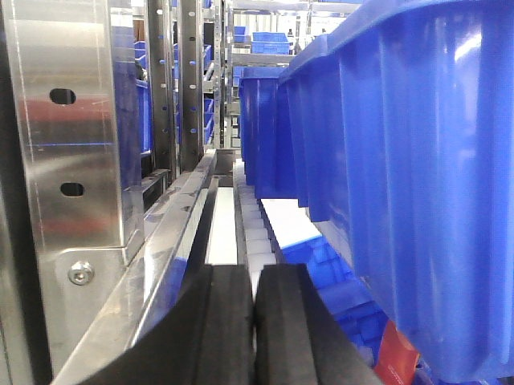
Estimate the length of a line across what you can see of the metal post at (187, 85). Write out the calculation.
Physical size ≈ 5.2 cm
Edge pixels: (179, 85), (202, 85)
Apparent size = 202 − 179 = 23 px
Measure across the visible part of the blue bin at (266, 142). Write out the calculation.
Physical size ≈ 16.9 cm
Edge pixels: (260, 67), (271, 197)
Apparent size = √((271 − 260)² + (197 − 67)²) = 130 px
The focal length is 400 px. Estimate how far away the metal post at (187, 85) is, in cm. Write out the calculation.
Distance = focal length × physical size / apparent size = 400 × 5.2 / 23 = 90.4 cm
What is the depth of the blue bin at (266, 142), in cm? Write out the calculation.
Distance = focal length × physical size / apparent size = 400 × 16.9 / 130 = 52.0 cm
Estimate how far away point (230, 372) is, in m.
0.068
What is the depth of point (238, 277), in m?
0.097
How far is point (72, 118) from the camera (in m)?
0.206
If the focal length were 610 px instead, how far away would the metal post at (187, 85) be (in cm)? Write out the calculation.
Distance = focal length × physical size / apparent size = 610 × 5.2 / 23 = 137.9 cm
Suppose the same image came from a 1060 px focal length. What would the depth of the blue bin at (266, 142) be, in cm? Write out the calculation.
Distance = focal length × physical size / apparent size = 1060 × 16.9 / 130 = 137.8 cm
